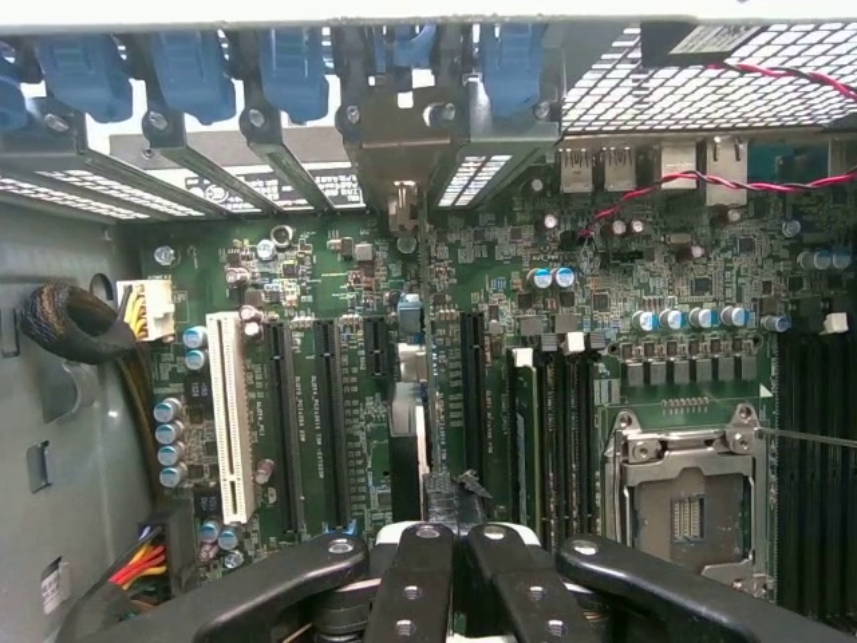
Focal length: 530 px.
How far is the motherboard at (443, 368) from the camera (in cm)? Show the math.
Real span ≈ 27.6 cm
Edges: (153, 360), (781, 379)
Span in pixels = √((781 − 153)² + (379 − 360)²) = 628 px
Depth = focal length × real span ÷ span in pixels = 530 × 27.6 ÷ 628 = 23.3 cm
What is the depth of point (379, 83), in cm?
11.0
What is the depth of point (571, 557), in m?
0.098
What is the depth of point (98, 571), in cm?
18.8
